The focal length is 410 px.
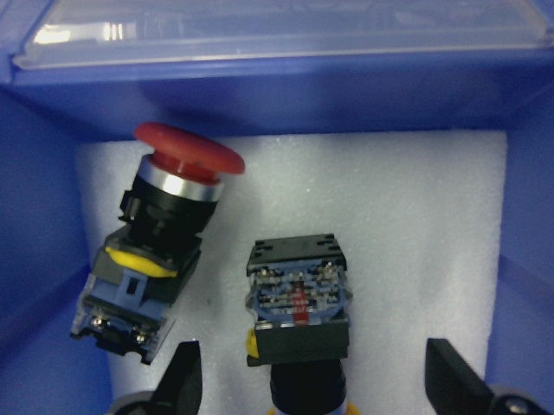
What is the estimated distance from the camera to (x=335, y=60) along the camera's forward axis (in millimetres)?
128

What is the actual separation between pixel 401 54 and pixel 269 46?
4.2 centimetres

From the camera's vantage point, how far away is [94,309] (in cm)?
13.4

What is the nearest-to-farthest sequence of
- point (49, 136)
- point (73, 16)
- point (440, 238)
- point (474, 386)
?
point (474, 386) < point (73, 16) < point (49, 136) < point (440, 238)

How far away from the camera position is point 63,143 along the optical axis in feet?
0.552

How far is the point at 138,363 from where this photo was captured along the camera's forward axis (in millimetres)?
200

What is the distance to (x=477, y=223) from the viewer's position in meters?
0.183

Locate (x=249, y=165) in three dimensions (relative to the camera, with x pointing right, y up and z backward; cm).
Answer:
(-1.5, 1.9, -18.0)

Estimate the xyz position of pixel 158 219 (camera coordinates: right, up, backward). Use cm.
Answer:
(-4.2, -0.4, -13.5)

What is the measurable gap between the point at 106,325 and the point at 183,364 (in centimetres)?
3.2

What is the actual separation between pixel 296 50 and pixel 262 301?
0.300ft

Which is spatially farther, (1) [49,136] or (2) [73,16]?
(1) [49,136]

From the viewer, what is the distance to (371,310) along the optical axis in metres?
0.190

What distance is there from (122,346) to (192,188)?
0.195ft

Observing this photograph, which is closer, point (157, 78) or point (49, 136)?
point (157, 78)

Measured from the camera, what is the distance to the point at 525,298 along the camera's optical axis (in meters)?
0.168

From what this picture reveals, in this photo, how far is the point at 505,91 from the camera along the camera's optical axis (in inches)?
5.81

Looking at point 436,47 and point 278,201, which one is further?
point 278,201

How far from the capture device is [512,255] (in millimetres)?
176

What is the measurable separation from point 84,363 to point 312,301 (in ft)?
0.348

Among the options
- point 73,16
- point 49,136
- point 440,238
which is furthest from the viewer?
point 440,238

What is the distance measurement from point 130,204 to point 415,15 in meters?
0.113

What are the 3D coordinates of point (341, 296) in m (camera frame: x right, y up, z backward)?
(0.022, -0.034, -0.153)
